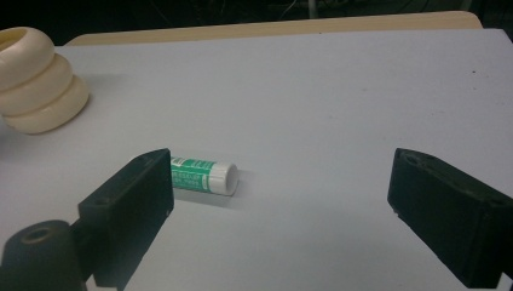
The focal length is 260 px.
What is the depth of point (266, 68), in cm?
33.0
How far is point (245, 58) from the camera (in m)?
0.357
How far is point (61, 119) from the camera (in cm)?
33.3
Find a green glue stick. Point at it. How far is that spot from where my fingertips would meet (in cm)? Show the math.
Where the fingertips would meet: pixel (276, 160), depth ≈ 11.2 cm
Green glue stick: pixel (203, 176), depth ≈ 20.4 cm
Ahead = object depth - fingertip depth = 20.4 - 11.2 = 9.2 cm
Right of the fingertips ≈ -4.9 cm
Down from the fingertips ≈ 1.8 cm
Straight-line distance = sqrt(ahead^2 + right^2 + down^2) = sqrt(9.2^2 + (-4.9)^2 + 1.8^2) = 10.6 cm
